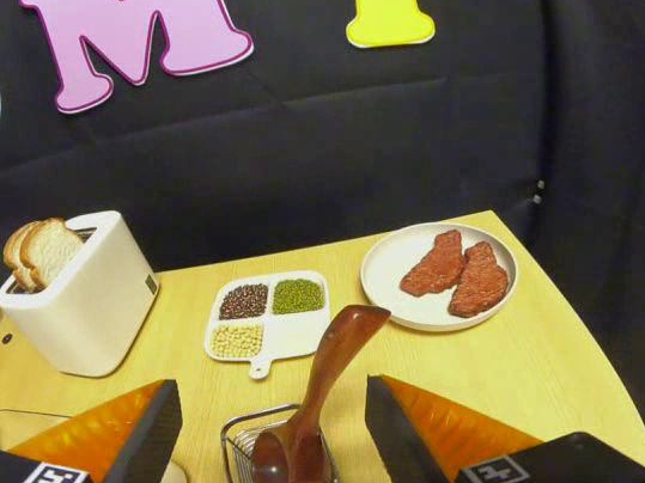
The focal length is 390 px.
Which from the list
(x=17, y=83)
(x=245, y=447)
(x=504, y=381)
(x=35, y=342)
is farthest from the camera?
(x=17, y=83)

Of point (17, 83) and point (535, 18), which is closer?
point (17, 83)

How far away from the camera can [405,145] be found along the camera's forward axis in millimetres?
675

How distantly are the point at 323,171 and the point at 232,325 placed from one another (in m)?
0.353

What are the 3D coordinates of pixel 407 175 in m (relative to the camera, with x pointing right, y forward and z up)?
(0.164, 0.712, 0.140)

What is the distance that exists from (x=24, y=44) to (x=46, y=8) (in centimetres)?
8.2

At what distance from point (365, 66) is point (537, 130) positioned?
424 mm

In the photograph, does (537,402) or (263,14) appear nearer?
(537,402)

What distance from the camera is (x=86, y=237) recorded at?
0.465m

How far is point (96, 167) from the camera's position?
0.585 meters

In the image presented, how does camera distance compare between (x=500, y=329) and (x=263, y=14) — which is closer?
(x=500, y=329)

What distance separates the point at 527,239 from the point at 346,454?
2.588 ft

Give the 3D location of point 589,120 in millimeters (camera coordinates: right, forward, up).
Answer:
(540, 588, 252)

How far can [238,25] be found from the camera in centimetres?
50.1

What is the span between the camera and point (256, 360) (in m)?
0.410

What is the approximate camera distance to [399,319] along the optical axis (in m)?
0.422

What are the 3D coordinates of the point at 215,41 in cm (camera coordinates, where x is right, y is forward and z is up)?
(-15.8, 50.8, 35.5)

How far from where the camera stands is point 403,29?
0.549 meters

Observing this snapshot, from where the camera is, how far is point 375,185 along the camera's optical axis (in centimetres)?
71.1

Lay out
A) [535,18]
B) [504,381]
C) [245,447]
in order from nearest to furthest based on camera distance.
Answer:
[245,447], [504,381], [535,18]

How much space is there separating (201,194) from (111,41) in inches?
13.66

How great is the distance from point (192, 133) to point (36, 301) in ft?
1.298

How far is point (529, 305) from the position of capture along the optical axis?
41.5 cm
